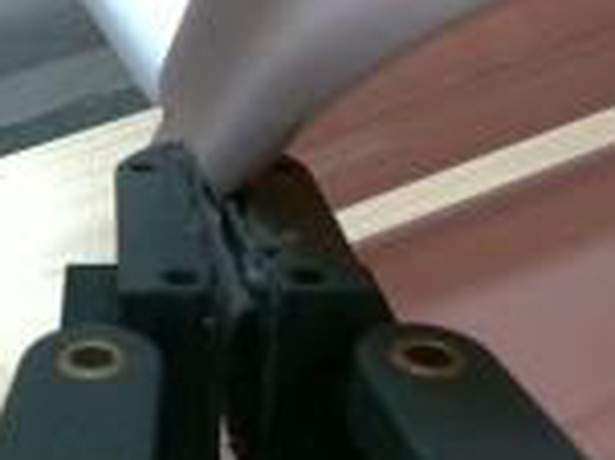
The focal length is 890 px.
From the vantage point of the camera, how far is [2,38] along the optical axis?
74.11 inches

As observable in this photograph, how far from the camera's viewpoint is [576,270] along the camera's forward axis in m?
0.264

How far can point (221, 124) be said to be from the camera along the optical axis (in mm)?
100

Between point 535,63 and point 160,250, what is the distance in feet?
0.448

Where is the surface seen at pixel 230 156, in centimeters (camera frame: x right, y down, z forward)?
(-0.9, -0.8, 10.1)

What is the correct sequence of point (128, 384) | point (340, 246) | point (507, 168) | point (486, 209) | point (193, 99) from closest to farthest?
point (128, 384)
point (340, 246)
point (193, 99)
point (486, 209)
point (507, 168)

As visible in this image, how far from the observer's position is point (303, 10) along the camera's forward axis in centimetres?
8.7

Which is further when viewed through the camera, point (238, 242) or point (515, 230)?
point (515, 230)

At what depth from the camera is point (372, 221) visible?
41.4 centimetres

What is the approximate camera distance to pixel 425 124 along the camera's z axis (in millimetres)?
196

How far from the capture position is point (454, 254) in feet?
0.781

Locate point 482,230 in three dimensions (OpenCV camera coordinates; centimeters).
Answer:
(4.3, -0.1, 23.8)

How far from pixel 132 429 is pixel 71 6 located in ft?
6.800

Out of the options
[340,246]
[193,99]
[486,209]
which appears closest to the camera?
[340,246]

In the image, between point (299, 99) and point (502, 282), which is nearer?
point (299, 99)

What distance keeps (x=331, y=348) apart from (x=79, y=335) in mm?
22

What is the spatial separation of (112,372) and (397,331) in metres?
0.025

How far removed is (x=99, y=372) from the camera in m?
0.069

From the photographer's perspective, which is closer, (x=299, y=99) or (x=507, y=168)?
(x=299, y=99)

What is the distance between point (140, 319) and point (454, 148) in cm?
14.0

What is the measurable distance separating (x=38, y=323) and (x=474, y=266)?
0.200 metres

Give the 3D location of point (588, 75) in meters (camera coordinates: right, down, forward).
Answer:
(0.062, -0.035, 0.212)

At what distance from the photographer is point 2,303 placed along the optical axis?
1.229 ft
